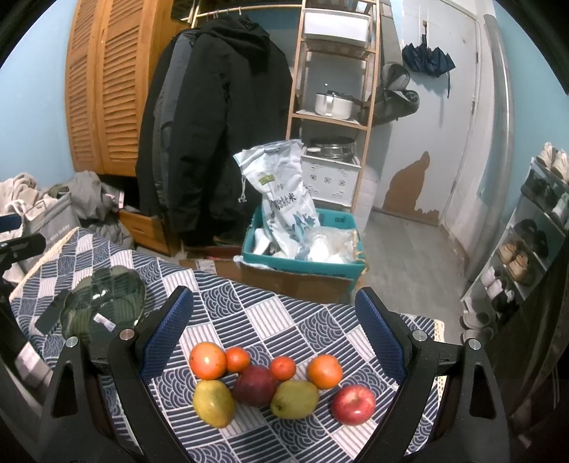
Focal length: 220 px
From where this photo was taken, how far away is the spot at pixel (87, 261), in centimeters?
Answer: 46.7 cm or so.
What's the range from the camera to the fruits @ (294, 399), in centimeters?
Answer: Depth: 24.2 cm.
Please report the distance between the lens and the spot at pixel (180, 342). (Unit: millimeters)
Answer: That's 333 mm.
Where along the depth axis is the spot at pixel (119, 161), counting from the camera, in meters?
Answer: The depth is 0.774 m.
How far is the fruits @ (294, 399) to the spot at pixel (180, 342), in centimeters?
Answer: Just about 22.2 cm.
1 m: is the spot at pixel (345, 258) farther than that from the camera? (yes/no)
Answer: No
